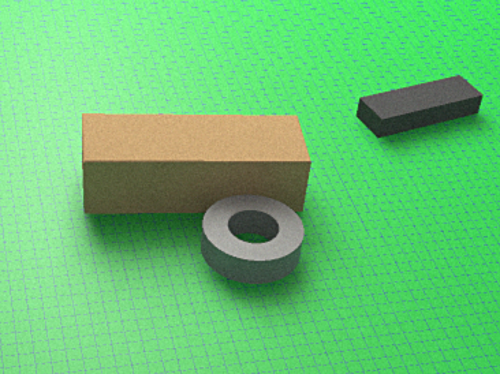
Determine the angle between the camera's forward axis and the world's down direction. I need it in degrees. 52
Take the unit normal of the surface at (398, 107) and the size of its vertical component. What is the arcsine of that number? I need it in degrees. 89
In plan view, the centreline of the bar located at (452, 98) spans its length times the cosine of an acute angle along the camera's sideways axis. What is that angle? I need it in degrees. 29
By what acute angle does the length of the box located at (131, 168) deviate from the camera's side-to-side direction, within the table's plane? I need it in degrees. 8
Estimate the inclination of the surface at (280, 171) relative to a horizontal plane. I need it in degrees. 90
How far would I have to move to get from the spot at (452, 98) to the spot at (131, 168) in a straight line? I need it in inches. 11
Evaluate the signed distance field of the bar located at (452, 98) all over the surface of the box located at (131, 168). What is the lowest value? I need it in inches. 3
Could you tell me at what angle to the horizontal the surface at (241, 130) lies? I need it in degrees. 0
